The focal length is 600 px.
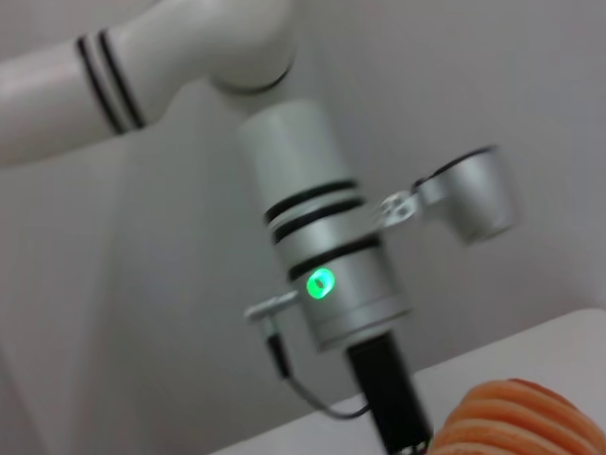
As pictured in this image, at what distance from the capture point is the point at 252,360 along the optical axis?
1012 millimetres

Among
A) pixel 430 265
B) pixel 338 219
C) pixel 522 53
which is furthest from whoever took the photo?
pixel 430 265

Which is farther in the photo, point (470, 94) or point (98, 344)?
point (98, 344)

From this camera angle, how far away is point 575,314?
75.8cm

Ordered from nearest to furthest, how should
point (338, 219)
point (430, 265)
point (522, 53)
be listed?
point (338, 219)
point (522, 53)
point (430, 265)

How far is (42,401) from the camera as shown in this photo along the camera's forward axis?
111.5 centimetres

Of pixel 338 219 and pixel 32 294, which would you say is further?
pixel 32 294

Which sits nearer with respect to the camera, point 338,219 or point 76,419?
point 338,219

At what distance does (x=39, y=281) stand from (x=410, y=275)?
0.619m

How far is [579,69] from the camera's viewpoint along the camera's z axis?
58.9cm

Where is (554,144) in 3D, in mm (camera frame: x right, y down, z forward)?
(278, -92, 665)

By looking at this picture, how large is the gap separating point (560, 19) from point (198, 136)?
516mm

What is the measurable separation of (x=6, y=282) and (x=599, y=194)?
0.919 metres

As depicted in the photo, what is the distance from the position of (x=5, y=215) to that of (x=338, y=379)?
0.599 m

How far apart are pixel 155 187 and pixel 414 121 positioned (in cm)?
40.9

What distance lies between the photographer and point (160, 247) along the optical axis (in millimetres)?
971

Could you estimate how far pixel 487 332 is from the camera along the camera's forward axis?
0.923 meters

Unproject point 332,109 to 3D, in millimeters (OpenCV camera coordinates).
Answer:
(44, -177, 896)

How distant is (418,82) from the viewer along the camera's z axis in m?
0.771

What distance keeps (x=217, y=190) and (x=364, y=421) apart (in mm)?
420

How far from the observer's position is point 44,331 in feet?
3.476

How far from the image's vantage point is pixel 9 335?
1074mm

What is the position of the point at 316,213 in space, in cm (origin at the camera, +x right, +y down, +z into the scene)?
(0.9, -1.0, 41.7)
